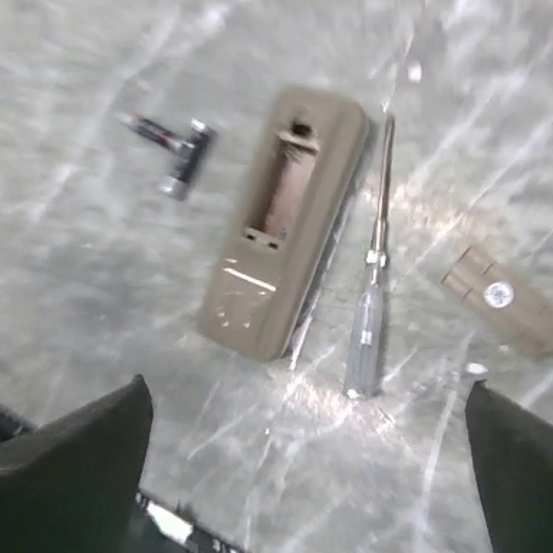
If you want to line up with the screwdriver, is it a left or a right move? Right
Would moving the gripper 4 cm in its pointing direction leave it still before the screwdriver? Yes
